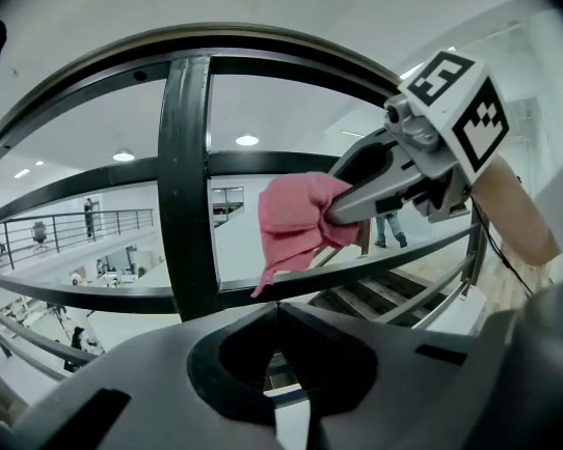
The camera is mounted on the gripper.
As seen in the photo, which lies farther from the camera: pixel [328, 147] or pixel [395, 175]? Answer: Pixel [328, 147]
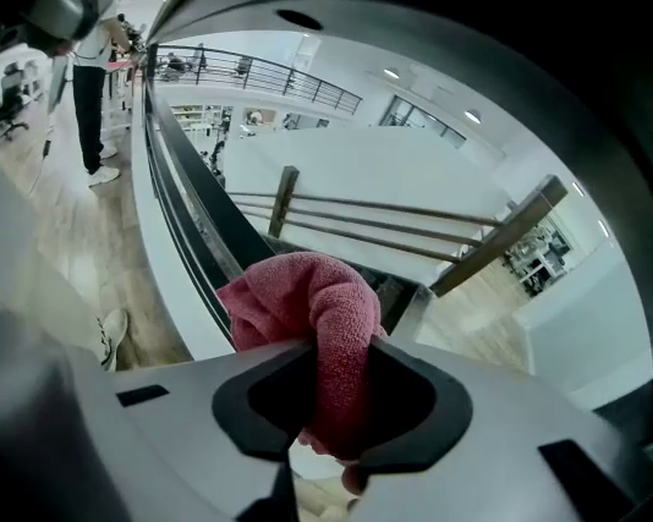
As seen in the photo, which lies farther from the camera: pixel [261, 150] or pixel [280, 80]? Answer: Pixel [280, 80]
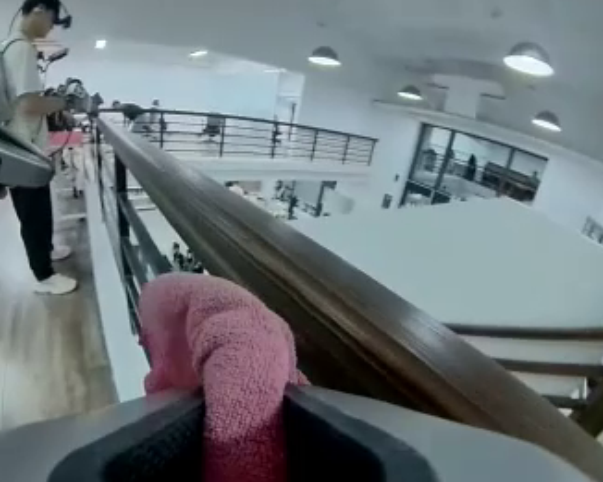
As seen in the photo, which lies farther from the camera: pixel [224, 43] or pixel [330, 135]? Answer: Pixel [330, 135]
